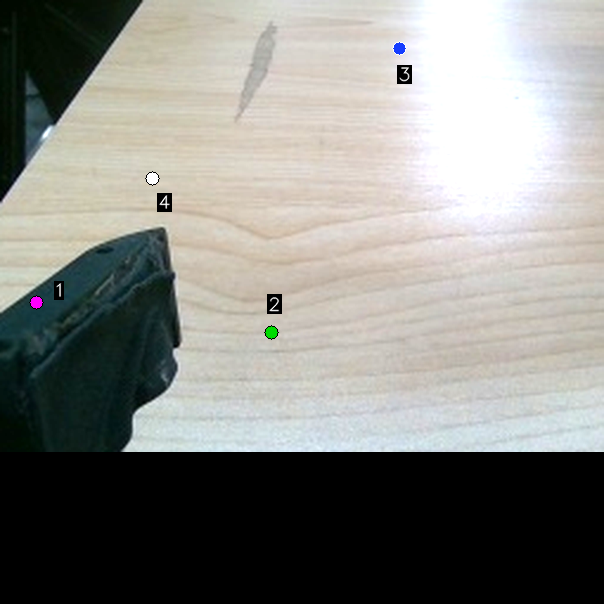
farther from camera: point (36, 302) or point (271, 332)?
Point (271, 332)
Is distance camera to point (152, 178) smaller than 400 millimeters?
Yes
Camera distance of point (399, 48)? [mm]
261 millimeters
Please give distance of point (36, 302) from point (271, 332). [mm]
80 millimeters
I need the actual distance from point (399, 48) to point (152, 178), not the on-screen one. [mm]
143 millimeters
